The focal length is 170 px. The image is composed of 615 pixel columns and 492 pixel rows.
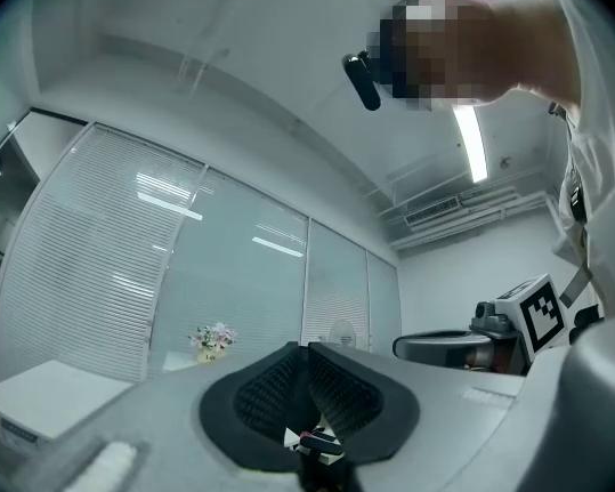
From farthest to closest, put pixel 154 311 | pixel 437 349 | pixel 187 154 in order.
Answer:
pixel 187 154
pixel 154 311
pixel 437 349

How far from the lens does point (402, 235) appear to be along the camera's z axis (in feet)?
10.732

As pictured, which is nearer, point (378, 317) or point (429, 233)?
point (378, 317)

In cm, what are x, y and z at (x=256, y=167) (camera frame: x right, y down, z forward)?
(-48.6, -76.4, 155.0)

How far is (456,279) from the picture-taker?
2285mm

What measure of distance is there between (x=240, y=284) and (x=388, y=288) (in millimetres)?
2365

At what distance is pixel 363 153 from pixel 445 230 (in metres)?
1.734

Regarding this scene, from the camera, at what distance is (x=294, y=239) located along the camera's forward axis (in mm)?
1616

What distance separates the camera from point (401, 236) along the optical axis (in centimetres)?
328.2

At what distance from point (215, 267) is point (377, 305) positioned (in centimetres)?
210.6

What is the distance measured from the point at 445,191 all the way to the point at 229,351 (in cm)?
359.3

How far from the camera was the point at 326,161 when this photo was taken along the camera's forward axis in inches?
96.79

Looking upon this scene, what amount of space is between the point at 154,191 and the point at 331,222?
1.762 m

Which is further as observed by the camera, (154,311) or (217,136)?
(217,136)

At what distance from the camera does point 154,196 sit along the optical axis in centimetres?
90.2

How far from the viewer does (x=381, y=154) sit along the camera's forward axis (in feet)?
6.819

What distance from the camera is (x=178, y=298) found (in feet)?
2.777

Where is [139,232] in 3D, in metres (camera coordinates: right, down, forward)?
(-1.019, -0.103, 0.792)

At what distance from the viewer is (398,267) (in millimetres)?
3114

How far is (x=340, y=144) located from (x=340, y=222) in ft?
3.264

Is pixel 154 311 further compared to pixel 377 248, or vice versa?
pixel 377 248

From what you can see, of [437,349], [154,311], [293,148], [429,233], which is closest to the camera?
[437,349]

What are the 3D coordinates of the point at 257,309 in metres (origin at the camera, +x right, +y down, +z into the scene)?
(-0.362, 0.461, 1.159)
